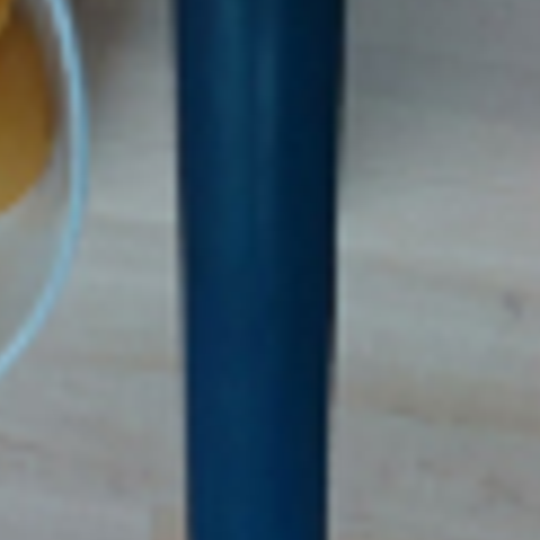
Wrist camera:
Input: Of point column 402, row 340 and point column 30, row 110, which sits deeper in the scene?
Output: point column 402, row 340
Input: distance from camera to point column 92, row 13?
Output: ~10.3 in
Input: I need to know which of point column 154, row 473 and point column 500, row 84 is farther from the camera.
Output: point column 154, row 473
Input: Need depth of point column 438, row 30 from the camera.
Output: ~10.3 in
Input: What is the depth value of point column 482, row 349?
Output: ~11.9 in
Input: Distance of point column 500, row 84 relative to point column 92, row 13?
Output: ~3.9 in
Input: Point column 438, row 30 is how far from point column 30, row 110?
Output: ~3.8 in
